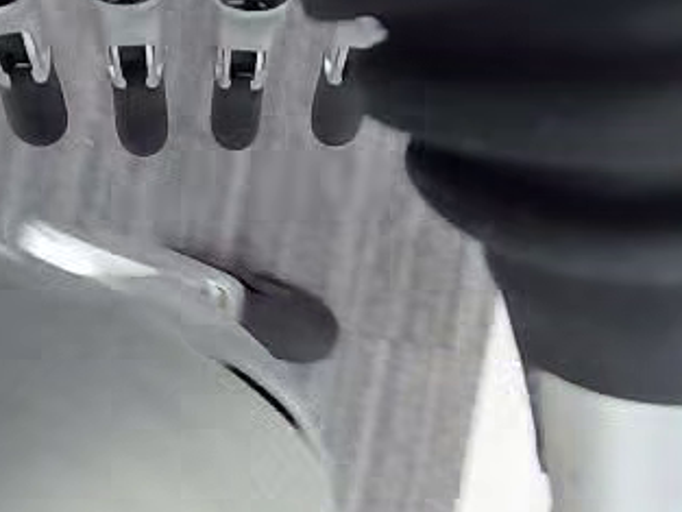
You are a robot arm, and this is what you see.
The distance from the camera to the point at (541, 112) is 56 millimeters.
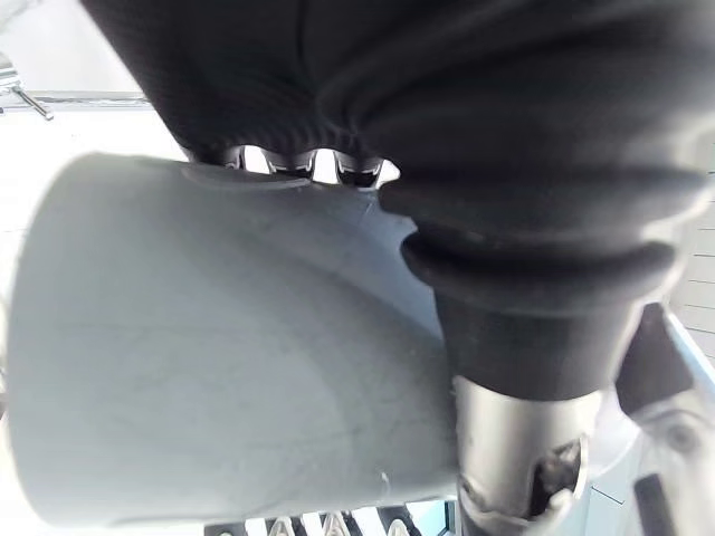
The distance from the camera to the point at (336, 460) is 77 millimeters.
